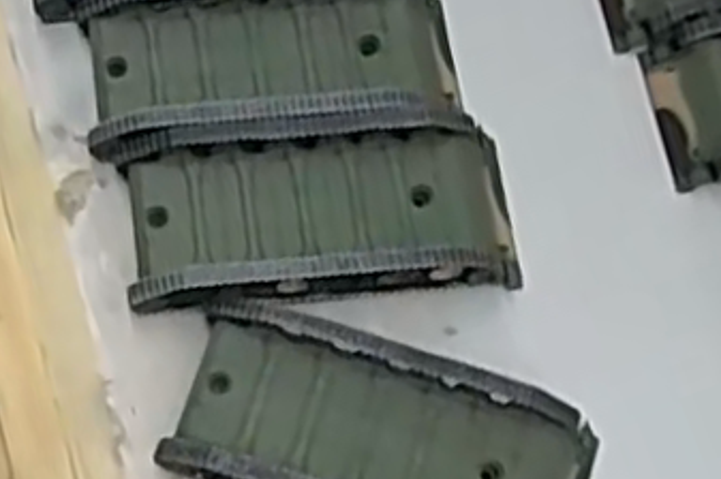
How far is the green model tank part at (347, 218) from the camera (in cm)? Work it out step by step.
Endpoints: (132, 229), (506, 205)
Physical size ≈ 9.3 cm
Size in the image = √((506 - 132)² + (229 - 205)²) = 375 px
Focal length ≈ 1260 px
Distance from the camera = focal length · physical size / size in the image = 1260 · 9.3 / 375 = 31.2 cm
